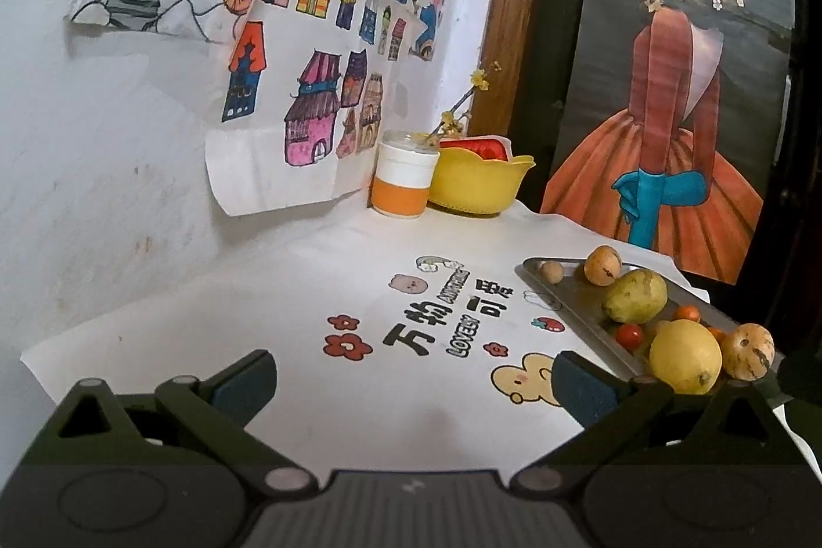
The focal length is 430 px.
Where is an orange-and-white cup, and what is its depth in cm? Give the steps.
Position in the image: (404, 168)
Opposite edges: (375, 168), (430, 182)
Span in the image = sqrt((430 - 375)**2 + (182 - 168)**2) = 57 px
Real span ~ 7.6 cm
Depth = focal length * real span / span in the image = 430 * 7.6 / 57 = 57.3 cm
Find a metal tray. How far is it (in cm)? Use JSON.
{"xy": [588, 328], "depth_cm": 33.3}
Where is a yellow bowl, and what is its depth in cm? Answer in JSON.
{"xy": [469, 184], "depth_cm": 61.9}
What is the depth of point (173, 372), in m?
0.195
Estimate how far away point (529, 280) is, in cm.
45.0
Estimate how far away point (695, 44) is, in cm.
79.0
